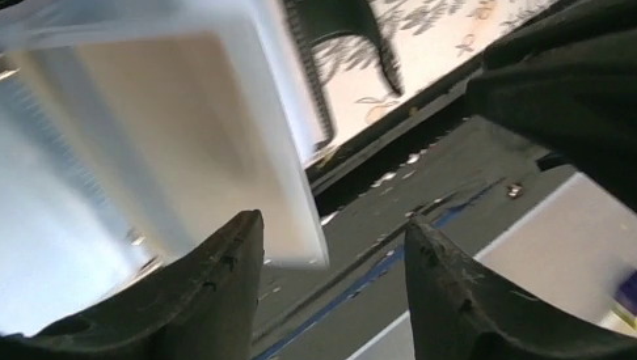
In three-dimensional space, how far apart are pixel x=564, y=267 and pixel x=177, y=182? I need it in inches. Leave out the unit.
15.8
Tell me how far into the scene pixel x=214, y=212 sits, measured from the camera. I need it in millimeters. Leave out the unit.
180
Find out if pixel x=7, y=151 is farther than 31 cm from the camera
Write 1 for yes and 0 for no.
0
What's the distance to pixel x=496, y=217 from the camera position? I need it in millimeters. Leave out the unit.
338
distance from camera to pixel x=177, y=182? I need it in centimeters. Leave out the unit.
17.0
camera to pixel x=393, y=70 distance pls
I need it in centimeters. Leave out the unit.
21.8
